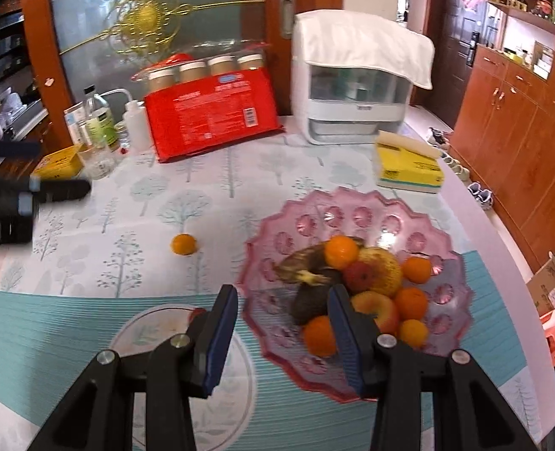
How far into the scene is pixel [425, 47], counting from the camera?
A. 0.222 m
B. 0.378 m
B
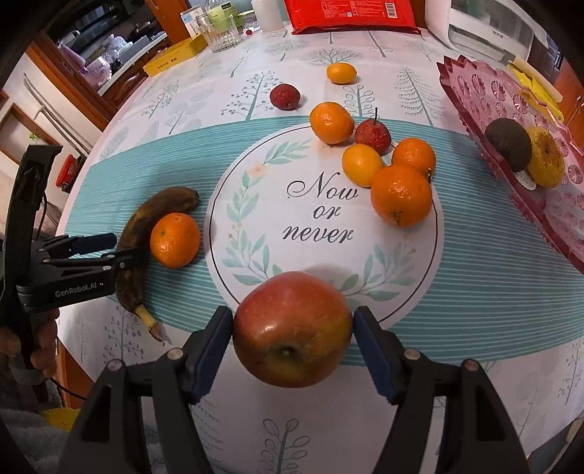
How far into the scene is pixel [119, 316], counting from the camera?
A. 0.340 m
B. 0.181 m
B
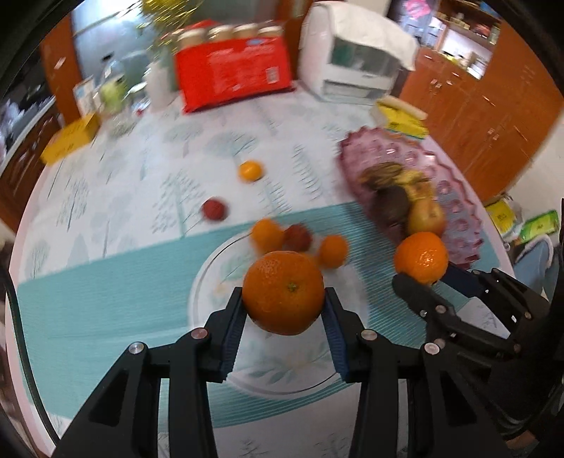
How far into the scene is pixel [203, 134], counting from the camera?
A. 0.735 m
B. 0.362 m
B
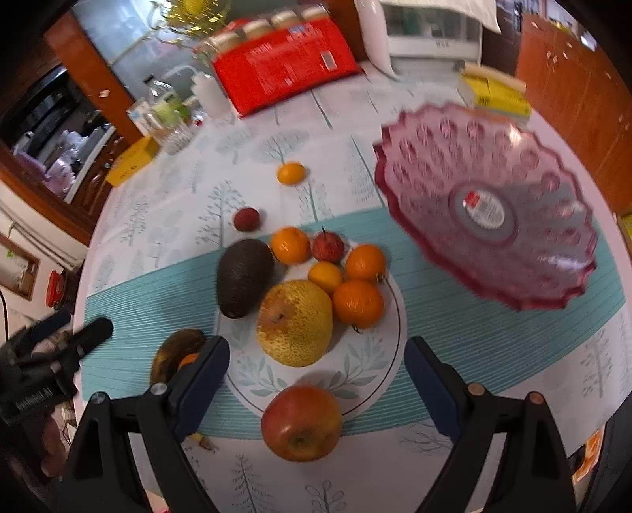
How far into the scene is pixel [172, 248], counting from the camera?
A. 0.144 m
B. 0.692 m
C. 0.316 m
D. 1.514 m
C
